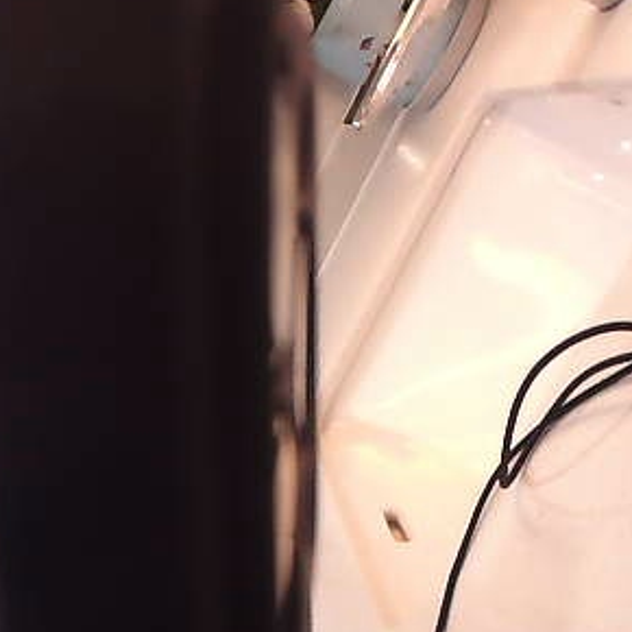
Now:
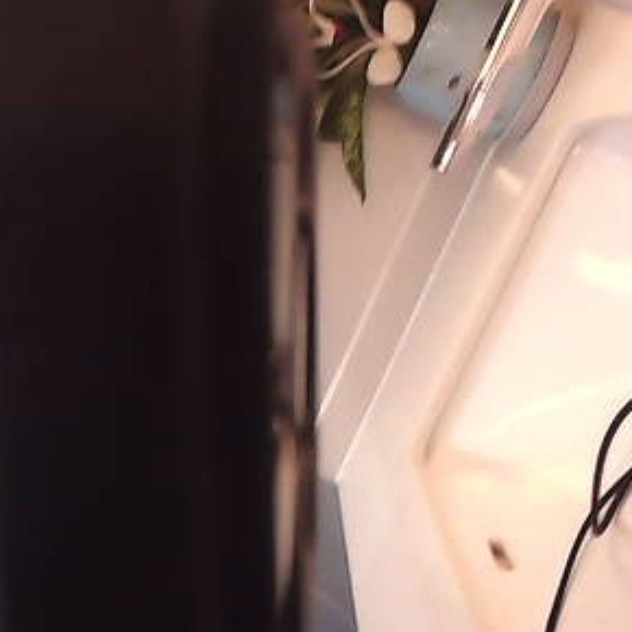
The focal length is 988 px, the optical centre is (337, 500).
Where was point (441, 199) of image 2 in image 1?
[346, 168]
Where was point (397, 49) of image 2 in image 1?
[310, 2]
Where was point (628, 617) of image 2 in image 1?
[529, 583]
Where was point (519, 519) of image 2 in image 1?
[414, 490]
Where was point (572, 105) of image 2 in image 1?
[484, 74]
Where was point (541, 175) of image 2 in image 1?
[448, 149]
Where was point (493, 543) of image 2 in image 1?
[388, 513]
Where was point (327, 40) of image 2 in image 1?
out of view
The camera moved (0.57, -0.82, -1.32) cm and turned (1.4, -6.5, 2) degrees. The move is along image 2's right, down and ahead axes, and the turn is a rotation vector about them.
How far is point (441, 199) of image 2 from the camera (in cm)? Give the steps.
In image 1: (346, 168)
Lens distortion: small
Corrected for the turn = (346, 168) rotated by (-1.4, 6.5, -2) degrees = (447, 190)
Parallax in y = 190 - 199 = -9 px, too small to triangulate
Depth by eye ~ 111.0 cm
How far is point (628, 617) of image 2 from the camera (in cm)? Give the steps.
In image 1: (529, 583)
Lens distortion: small
Corrected for the turn = (529, 583) rotated by (-1.4, 6.5, -2) degrees = (652, 601)
Parallax in x = 652 - 628 = 24 px
Pixels from centre = 652 - 337 = 315 px
Depth = (focal length * move right - pixels from centre * move ahead) / parallax = (988 * 0.57 - 315 * (-1.32)) / 24 = (563.16 - (-415.8)) / 24 = 978.96 / 24 = 40.8 cm
